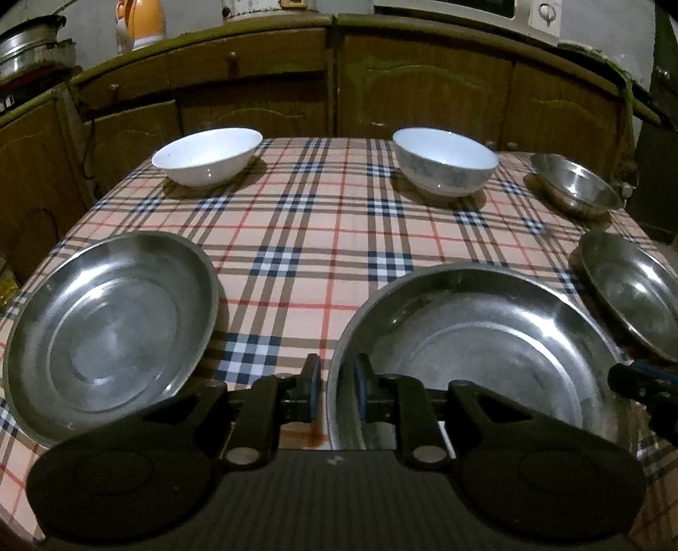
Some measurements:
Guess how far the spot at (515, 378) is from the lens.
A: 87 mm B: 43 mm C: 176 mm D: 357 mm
C

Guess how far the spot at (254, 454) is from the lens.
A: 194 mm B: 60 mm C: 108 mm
B

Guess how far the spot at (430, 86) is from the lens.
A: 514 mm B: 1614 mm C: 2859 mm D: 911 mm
A

